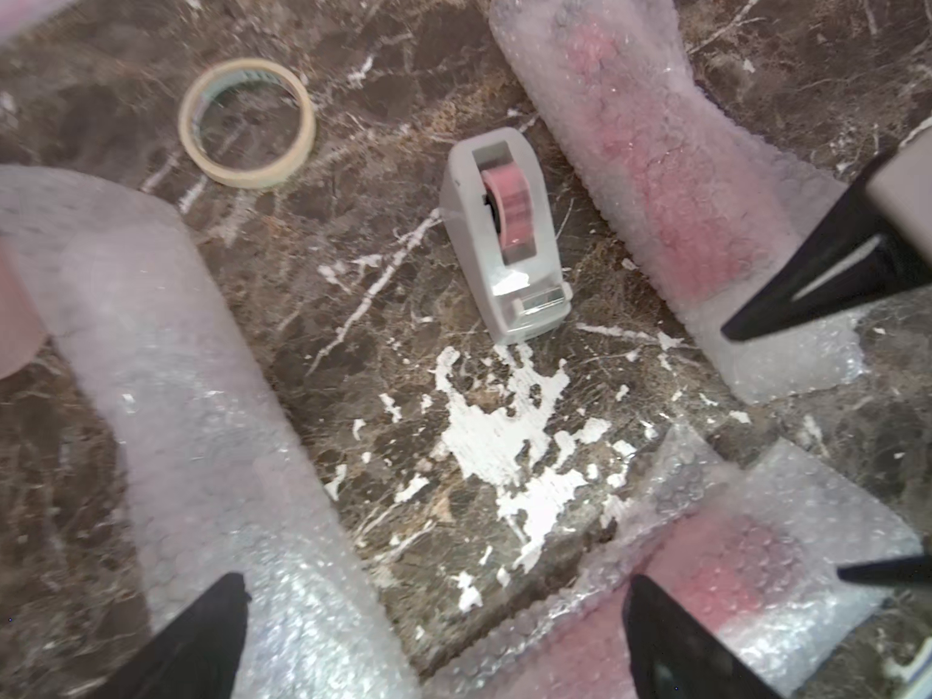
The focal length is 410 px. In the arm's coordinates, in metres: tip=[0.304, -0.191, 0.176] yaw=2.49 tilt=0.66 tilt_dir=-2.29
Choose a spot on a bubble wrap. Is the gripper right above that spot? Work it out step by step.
Bubble wrap: pixel (225, 497)
Spot straight below the gripper: (421, 502)
Offset right in the picture: about -0.098 m
Offset up in the picture: about 0.010 m
Picture right, in the arm's axes = (cos(yaw), sin(yaw)) = (cos(2.49), sin(2.49)) = (-0.795, 0.606)
Picture up, in the arm's axes = (-sin(yaw), cos(yaw)) = (-0.606, -0.795)
Move = offset right * picture right + offset up * picture up = -0.098 * (-0.795, 0.606) + 0.010 * (-0.606, -0.795) = (0.072, -0.067) m
Target = tip + move = (0.304, -0.191) + (0.072, -0.067) = (0.376, -0.258) m
Length of the move = sqrt(0.072^2 + (-0.067)^2) = 0.098 m
Lined up (within 0.02 m)? 0.098 >= 0.02, so no
